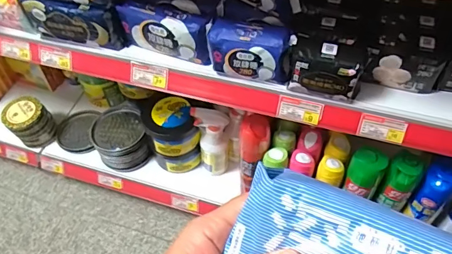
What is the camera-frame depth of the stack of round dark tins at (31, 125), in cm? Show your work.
Opposite edges: (10, 101), (52, 142)
Real size parallel to the image plane: about 15.6 cm
Apparent size = sqrt((52 - 10)^2 + (142 - 101)^2) = 59 px
Focal length: about 410 px
Depth = focal length * real size / apparent size = 410 * 15.6 / 59 = 108.4 cm
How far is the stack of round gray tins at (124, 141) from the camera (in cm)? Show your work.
Opposite edges: (111, 107), (131, 171)
Real size parallel to the image plane: about 17.5 cm
Apparent size = sqrt((131 - 111)^2 + (171 - 107)^2) = 67 px
Depth = focal length * real size / apparent size = 410 * 17.5 / 67 = 107.1 cm
